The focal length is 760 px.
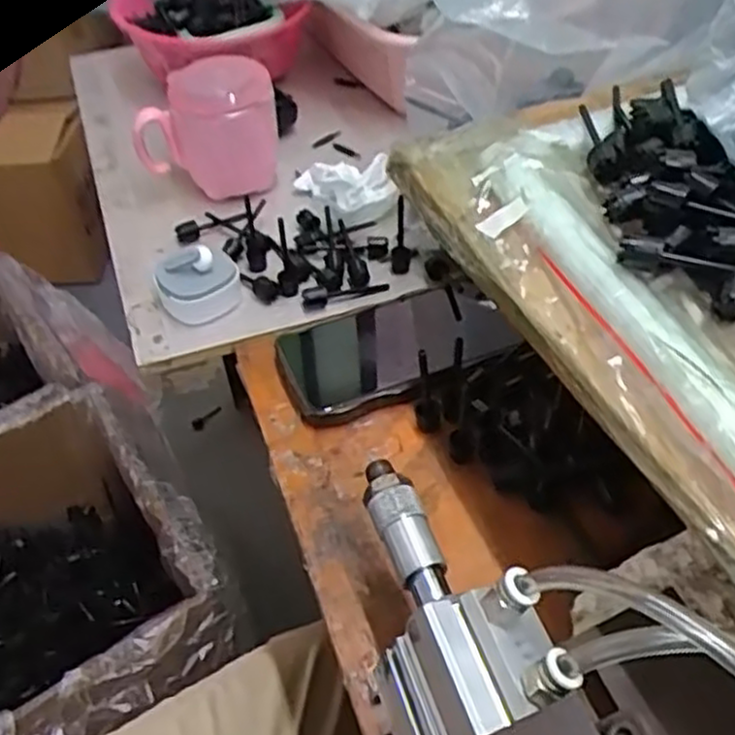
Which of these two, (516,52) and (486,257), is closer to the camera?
(486,257)

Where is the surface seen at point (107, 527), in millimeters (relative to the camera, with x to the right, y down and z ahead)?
(-316, 195, 926)

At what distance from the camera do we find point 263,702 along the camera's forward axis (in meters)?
0.514

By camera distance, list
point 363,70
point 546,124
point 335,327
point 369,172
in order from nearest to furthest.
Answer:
point 546,124, point 335,327, point 369,172, point 363,70

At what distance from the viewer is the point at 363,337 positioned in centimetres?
55.2

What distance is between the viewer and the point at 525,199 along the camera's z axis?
1.164 feet

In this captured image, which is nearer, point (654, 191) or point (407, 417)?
point (654, 191)

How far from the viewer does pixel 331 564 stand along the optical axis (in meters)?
0.401

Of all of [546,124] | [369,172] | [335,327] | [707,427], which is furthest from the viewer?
[369,172]

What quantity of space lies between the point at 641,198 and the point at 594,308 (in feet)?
0.198

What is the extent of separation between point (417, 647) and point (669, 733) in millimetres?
105

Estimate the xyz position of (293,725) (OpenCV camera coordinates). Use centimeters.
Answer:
(-5.0, 24.0, 50.9)

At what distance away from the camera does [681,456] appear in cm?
26.2

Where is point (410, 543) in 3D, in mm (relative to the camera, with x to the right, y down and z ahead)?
(19, 76, 328)

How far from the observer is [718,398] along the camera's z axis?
265 mm

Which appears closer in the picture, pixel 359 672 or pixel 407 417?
pixel 359 672

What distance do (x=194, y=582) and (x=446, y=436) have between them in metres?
0.344

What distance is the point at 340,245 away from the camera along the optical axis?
567mm

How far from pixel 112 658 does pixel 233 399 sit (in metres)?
0.793

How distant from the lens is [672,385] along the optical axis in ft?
0.900

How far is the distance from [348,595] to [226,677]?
0.659 feet

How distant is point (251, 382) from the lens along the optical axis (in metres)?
0.489

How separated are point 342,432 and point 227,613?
30.7cm
